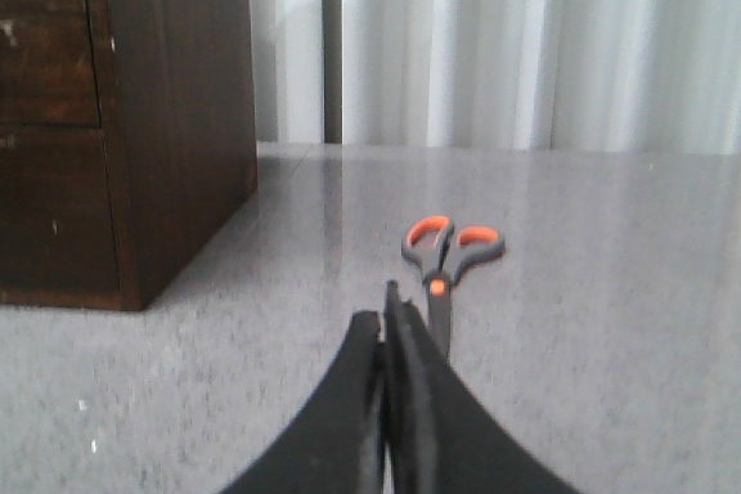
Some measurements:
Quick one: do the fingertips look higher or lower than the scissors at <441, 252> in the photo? lower
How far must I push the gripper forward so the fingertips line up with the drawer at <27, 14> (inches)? 9.7 inches
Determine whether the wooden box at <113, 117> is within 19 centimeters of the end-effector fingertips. no
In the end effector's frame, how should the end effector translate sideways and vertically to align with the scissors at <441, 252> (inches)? right by 1.7 inches / down by 5.6 inches
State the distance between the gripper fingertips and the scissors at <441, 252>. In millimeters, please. 356 millimeters
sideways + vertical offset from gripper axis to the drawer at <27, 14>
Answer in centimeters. left by 18.8 centimeters / up by 3.6 centimeters
